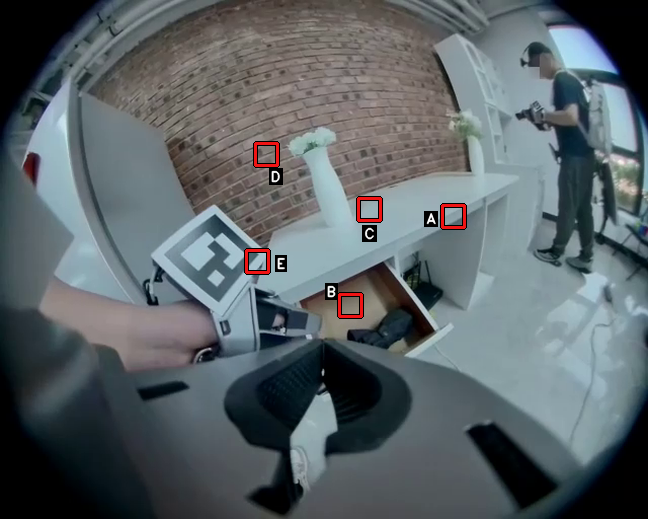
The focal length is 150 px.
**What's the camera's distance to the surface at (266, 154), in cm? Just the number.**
64.5

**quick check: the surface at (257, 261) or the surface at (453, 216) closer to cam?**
surface at (257, 261)

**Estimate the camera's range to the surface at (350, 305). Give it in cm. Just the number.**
48.2

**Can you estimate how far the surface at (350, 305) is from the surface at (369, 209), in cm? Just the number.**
35.0

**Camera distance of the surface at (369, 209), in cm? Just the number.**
53.9

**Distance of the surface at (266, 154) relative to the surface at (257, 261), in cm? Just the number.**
78.2

